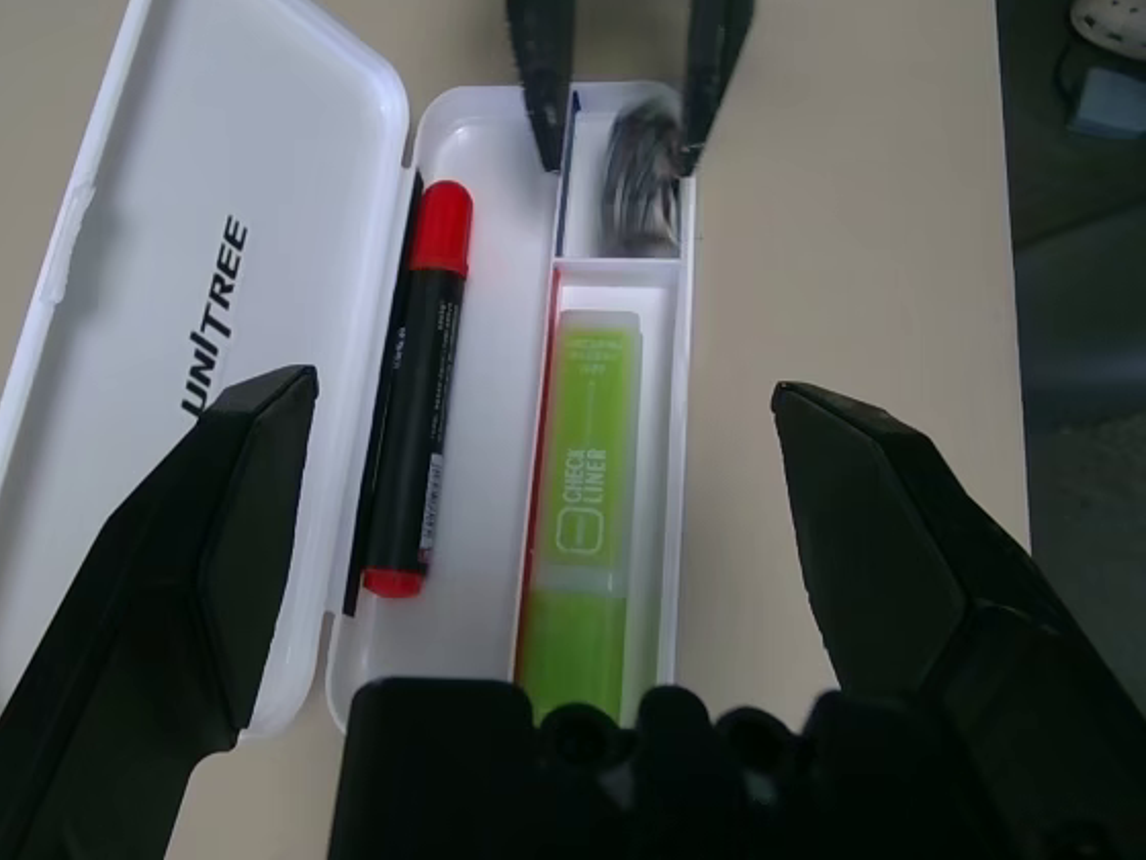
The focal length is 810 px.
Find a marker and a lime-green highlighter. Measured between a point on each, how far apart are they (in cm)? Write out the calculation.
Marker: pixel (402, 531), depth: about 21.5 cm
Lime-green highlighter: pixel (576, 605), depth: about 20.3 cm
Gap across the image: about 4.8 cm
Depth gap = 21.5 - 20.3 = 1.2 cm
Distance = sqrt(gap across the image^2 + depth gap^2) = sqrt(4.8^2 + 1.2^2) = 4.9 cm
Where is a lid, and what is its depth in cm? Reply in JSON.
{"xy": [226, 246], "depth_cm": 21.2}
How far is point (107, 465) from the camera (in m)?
0.18
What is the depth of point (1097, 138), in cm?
109.0
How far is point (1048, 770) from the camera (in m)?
0.07
